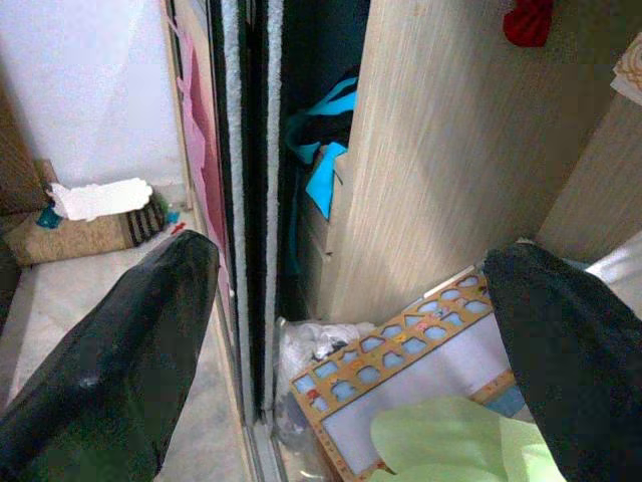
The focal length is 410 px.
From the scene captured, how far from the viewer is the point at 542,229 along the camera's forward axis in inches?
27.47

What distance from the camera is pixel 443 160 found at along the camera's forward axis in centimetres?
48.6

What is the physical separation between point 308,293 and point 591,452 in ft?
2.06

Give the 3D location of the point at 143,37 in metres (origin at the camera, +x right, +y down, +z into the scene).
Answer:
(-0.445, -0.497, 1.013)

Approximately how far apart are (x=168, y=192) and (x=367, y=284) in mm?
879

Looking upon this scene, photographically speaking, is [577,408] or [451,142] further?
[451,142]

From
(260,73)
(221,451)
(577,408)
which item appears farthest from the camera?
(221,451)

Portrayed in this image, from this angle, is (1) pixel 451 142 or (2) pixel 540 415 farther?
(1) pixel 451 142

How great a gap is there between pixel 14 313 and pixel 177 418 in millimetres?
1089

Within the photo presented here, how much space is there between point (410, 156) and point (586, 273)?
0.40 m

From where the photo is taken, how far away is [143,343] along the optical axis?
0.201 ft

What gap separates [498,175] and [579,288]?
0.52 m

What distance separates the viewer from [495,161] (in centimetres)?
52.4

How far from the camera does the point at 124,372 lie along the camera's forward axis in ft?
0.19

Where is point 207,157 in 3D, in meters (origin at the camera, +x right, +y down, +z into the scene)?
(-0.137, -0.095, 0.486)

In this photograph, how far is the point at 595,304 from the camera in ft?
0.22

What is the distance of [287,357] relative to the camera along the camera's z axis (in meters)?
0.58

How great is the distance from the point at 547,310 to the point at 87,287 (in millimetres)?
1120

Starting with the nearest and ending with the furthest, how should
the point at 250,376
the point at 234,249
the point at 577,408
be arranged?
1. the point at 577,408
2. the point at 234,249
3. the point at 250,376

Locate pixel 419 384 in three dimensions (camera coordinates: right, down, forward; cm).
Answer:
(12.0, 18.1, 50.1)

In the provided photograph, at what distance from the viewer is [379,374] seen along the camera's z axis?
1.712ft

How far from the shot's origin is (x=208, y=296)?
0.09 metres

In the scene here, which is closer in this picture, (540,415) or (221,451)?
(540,415)
